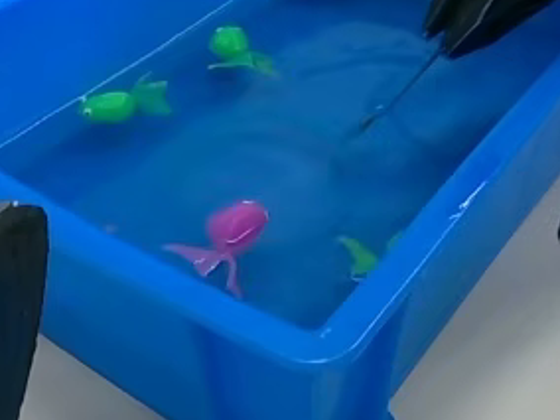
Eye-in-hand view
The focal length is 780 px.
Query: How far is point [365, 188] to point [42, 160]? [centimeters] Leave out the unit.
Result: 12.4
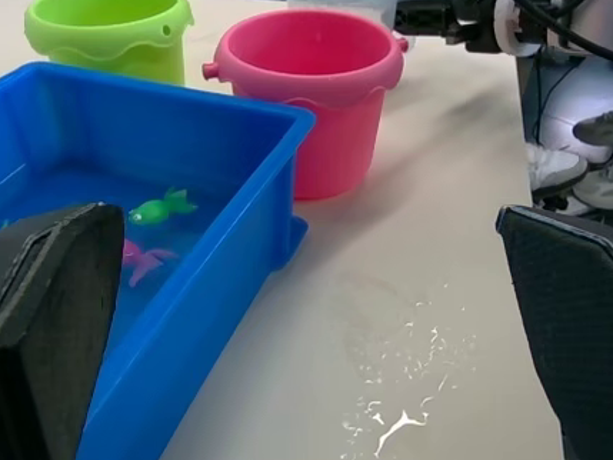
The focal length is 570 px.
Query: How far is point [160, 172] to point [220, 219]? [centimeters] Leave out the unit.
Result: 13.7
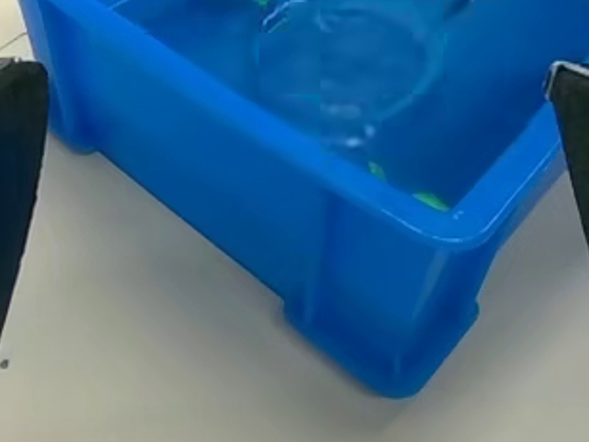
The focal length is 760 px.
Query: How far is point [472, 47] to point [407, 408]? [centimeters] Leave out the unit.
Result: 15.8
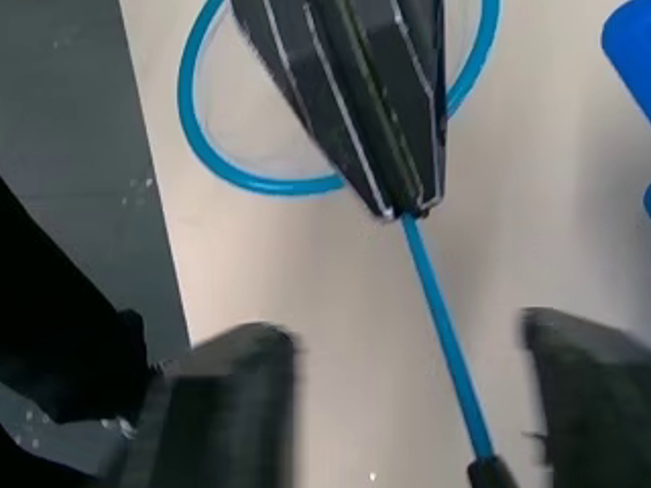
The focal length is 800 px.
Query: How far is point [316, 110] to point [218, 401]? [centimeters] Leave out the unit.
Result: 6.6
